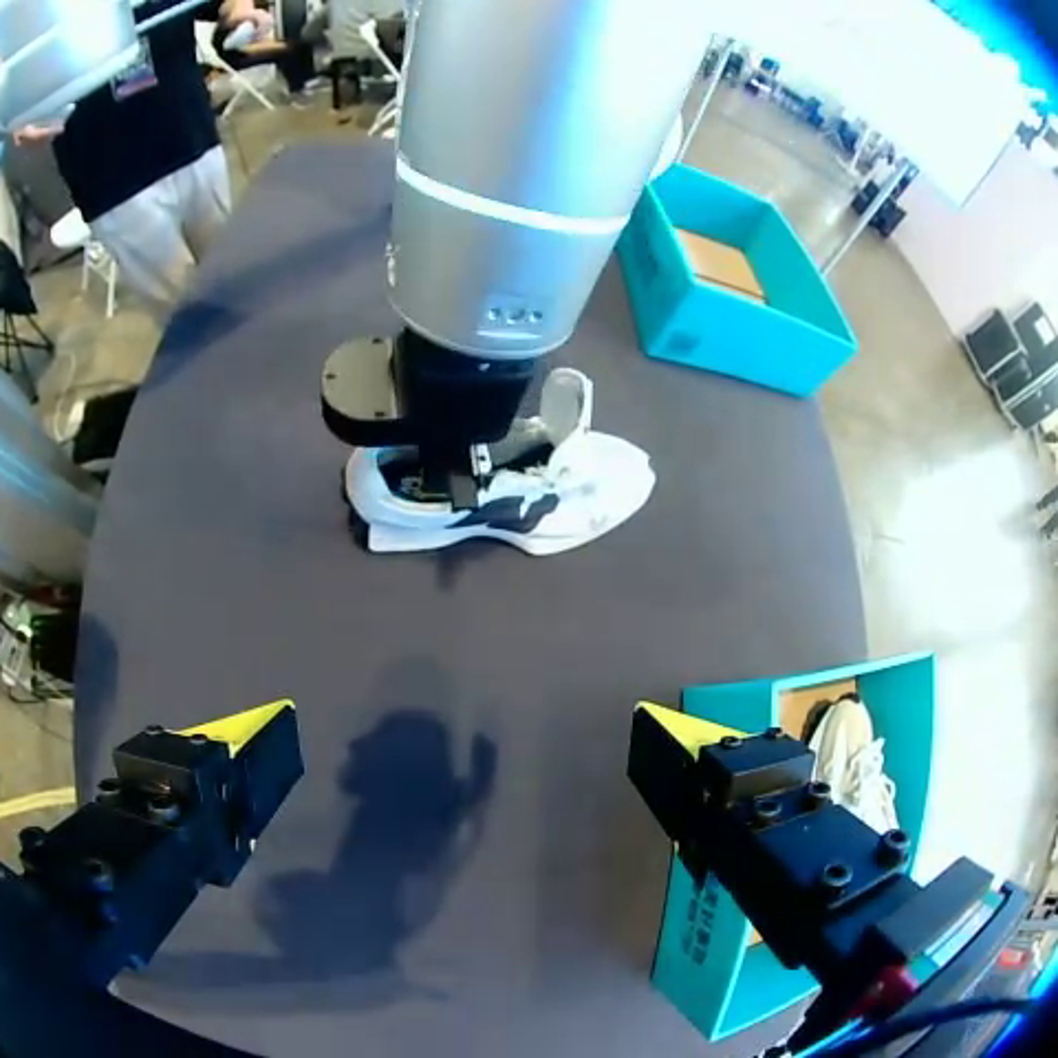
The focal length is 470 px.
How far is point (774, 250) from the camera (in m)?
0.558
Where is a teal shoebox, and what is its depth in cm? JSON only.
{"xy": [785, 342], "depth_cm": 45.7}
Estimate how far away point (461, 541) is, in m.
0.442
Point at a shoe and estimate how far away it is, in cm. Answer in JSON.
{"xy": [565, 483], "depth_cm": 38.6}
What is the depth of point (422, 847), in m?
0.354
